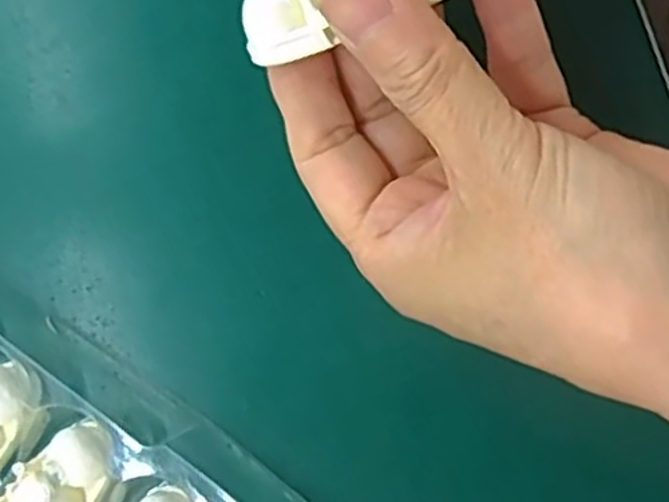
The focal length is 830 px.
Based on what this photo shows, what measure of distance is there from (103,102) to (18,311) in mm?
71

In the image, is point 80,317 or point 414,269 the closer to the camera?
point 414,269

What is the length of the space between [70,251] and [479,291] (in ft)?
0.46

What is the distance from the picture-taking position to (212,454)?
24.2 cm

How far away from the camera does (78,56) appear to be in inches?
10.97

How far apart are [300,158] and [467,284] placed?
2.33 inches

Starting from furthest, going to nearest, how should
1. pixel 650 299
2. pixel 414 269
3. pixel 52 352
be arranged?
pixel 52 352 → pixel 414 269 → pixel 650 299

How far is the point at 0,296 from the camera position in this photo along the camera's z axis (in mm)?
262

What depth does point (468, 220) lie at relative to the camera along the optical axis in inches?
7.13

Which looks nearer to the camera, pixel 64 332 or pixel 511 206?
pixel 511 206

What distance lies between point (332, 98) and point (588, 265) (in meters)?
0.08

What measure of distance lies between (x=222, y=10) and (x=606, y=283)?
16.7 centimetres

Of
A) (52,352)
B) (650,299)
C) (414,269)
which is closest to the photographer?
(650,299)

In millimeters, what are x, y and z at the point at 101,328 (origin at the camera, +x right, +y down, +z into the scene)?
(-71, 24, 258)

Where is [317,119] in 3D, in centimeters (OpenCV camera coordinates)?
(-0.4, -3.3, 21.4)

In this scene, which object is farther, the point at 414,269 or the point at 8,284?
the point at 8,284

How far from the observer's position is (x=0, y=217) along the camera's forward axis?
270mm

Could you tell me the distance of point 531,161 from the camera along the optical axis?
0.17 meters

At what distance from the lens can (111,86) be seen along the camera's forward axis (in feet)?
0.90

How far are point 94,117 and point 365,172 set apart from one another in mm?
108

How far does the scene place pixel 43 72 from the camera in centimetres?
28.0

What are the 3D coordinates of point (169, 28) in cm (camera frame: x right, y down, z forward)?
(-5.3, -7.2, 27.7)

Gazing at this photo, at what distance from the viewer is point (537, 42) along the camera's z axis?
0.20 meters
